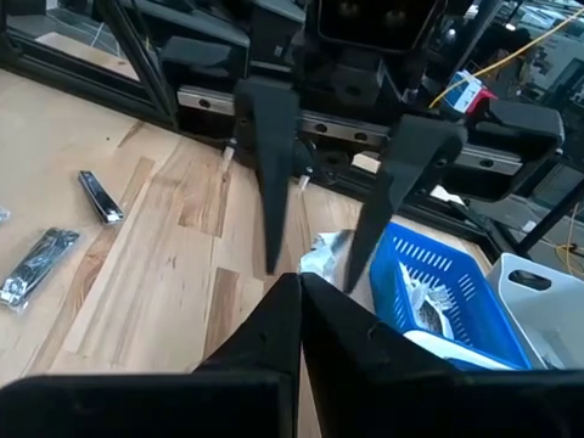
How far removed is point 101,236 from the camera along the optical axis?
0.312 metres

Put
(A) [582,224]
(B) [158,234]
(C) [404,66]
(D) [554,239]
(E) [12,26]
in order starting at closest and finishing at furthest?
(C) [404,66]
(B) [158,234]
(E) [12,26]
(D) [554,239]
(A) [582,224]

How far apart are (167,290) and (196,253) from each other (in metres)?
0.054

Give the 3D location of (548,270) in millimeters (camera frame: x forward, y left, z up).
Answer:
(451, -282, -57)

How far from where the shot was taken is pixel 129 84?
51.0cm

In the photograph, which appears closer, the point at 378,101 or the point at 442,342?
the point at 378,101

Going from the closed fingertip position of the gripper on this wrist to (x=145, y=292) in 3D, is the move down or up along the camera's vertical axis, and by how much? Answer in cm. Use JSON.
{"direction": "down", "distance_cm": 3.7}

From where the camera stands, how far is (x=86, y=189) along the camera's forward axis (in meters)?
0.339

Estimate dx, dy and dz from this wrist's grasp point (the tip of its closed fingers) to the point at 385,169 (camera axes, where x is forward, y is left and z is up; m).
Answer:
(0.063, -0.036, 0.040)

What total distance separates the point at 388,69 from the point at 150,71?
36.0 centimetres

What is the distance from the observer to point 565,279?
0.458 meters

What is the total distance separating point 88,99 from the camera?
0.469 metres

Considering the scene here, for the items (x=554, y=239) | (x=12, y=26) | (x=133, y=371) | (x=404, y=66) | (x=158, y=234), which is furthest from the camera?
(x=554, y=239)

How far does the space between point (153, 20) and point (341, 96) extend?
66.8cm

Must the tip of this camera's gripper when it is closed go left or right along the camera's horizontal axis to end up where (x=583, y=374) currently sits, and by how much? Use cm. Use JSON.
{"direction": "right", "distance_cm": 2.3}

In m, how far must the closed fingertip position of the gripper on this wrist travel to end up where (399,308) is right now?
0.253

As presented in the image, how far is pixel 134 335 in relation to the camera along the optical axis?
0.258m

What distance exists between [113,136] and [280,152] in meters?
0.333

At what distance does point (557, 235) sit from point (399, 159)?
160.39 inches

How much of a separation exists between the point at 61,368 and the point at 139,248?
0.385 ft

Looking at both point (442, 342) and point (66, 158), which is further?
point (66, 158)

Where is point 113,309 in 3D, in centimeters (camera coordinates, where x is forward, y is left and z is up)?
(26.6, 12.4, -6.3)

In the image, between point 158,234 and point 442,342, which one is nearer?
point 442,342

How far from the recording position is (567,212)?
287.6cm

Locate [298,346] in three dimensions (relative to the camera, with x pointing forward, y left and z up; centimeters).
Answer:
(6.7, -0.1, -2.1)

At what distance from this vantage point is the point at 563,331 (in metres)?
0.470

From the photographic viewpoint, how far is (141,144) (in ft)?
1.465
